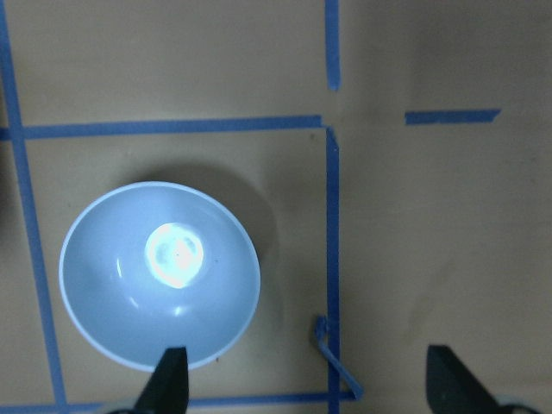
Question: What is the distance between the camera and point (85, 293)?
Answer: 29.2 cm

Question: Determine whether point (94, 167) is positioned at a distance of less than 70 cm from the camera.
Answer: Yes

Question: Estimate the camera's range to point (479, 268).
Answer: 33.3 cm

